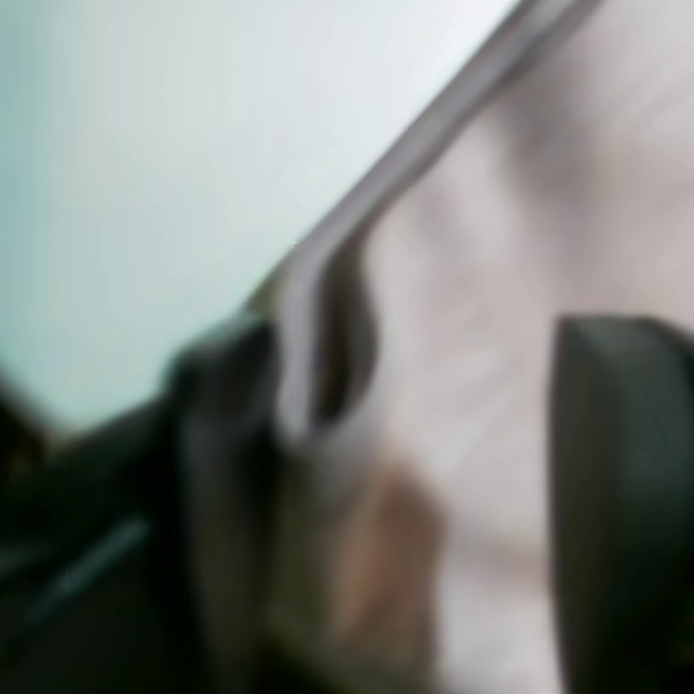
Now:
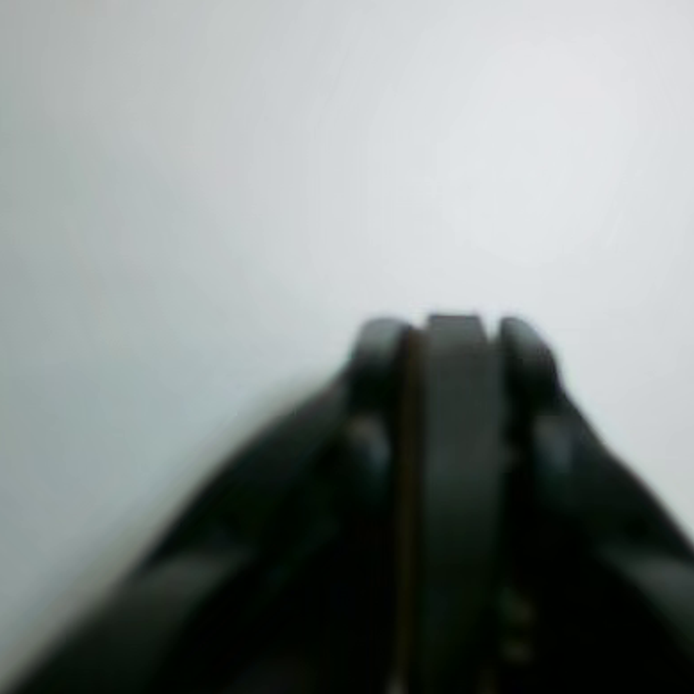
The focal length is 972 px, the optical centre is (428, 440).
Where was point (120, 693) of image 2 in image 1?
on the gripper
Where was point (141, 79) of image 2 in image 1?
out of view
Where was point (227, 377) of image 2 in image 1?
out of view
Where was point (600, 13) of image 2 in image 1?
out of view
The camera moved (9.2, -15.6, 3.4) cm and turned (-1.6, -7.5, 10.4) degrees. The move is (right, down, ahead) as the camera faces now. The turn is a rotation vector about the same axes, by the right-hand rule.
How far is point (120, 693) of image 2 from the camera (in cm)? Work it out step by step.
Match in image 1: it moves with the camera, so can't triangulate
Depth by eye ~ 6.4 cm
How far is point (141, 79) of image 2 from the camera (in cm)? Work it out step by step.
Match in image 1: out of view, so can't triangulate
Depth by eye ~ 12.7 cm
